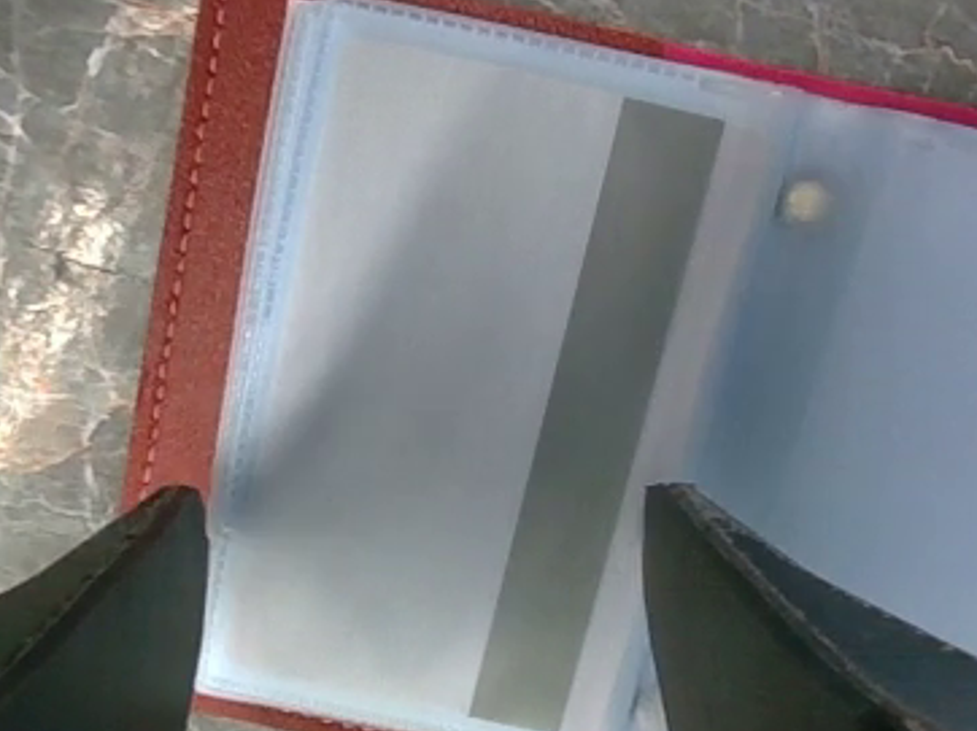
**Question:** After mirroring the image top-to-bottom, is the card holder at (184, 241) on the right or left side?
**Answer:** left

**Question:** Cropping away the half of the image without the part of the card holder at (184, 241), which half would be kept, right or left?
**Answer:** left

